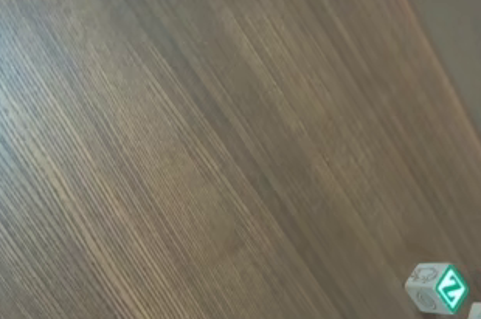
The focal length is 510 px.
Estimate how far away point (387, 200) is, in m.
0.417
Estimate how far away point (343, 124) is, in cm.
41.0
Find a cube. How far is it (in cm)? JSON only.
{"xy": [435, 284], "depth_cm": 38.9}
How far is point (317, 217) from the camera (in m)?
0.386
